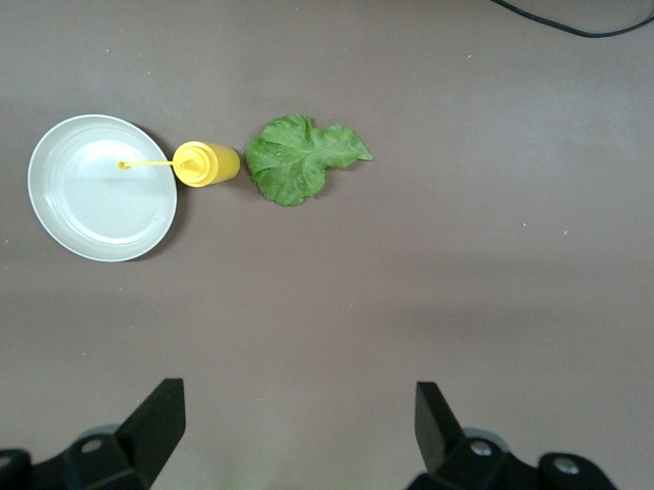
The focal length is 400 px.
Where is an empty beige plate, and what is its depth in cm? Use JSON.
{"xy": [97, 194], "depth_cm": 55.2}
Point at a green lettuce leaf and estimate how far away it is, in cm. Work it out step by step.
Location: (297, 158)
Edge pixels: (255, 183), (343, 126)
Size in pixels = √((343 - 255)² + (183 - 126)²) = 105 px
Actual size ≈ 14.3 cm
Distance = focal length · actual size / size in pixels = 400 · 14.3 / 105 = 54.5 cm
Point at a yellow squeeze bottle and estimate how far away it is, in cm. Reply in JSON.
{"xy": [204, 162], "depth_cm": 40.5}
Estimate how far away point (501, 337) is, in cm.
61.4
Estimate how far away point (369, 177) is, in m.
0.561
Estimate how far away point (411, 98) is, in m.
0.541
